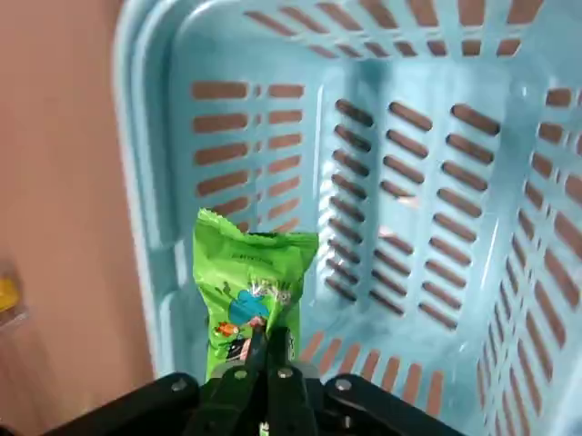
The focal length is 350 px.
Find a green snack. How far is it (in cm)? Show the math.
Location: (247, 272)
Opposite edges: (201, 292), (298, 312)
Size in the image = sqrt((298 - 201)^2 + (312 - 292)^2) = 99 px
Physical size ≈ 4.3 cm
Distance = focal length * physical size / size in the image = 350 * 4.3 / 99 = 15.2 cm
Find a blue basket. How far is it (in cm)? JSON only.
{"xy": [403, 129], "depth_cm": 28.7}
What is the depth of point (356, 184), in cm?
32.0
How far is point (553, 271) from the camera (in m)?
0.169
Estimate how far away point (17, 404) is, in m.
0.950
